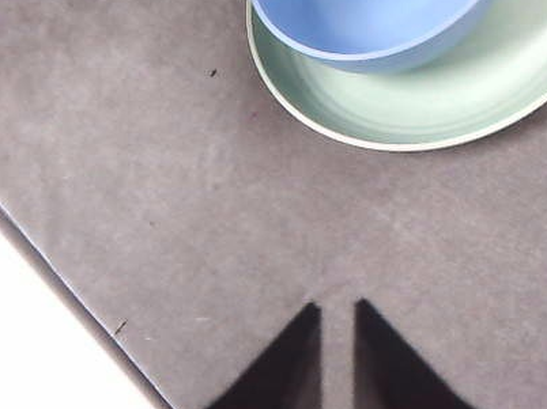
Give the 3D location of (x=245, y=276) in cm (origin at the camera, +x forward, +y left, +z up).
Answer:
(33.0, 1.4, -3.8)

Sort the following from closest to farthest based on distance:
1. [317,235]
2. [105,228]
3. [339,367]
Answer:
[339,367] < [317,235] < [105,228]

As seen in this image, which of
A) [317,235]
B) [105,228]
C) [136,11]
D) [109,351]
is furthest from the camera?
[136,11]

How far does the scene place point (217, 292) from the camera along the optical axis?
0.334 metres

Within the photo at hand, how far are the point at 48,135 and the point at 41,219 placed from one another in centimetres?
5.7

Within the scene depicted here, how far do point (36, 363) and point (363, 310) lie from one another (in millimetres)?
290

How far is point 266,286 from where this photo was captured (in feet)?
1.062

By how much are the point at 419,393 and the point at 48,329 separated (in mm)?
321

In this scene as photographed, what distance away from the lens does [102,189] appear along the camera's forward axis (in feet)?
1.256

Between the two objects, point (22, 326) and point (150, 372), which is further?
point (22, 326)

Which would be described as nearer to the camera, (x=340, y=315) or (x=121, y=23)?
(x=340, y=315)

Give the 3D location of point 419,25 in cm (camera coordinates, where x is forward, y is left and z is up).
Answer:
(32.3, -7.9, 9.8)

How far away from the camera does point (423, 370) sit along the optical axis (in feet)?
0.302

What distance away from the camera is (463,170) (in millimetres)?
296

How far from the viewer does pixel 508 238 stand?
0.278 m

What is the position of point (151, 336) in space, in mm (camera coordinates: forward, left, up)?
(342, 65, -71)

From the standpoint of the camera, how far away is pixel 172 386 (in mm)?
329

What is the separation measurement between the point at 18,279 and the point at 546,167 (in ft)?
1.002

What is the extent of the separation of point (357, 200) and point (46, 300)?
19.1 centimetres

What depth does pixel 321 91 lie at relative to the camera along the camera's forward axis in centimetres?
34.1

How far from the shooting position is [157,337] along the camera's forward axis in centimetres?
34.1

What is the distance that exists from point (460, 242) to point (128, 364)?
18.7 centimetres

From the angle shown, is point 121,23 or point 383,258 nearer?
point 383,258
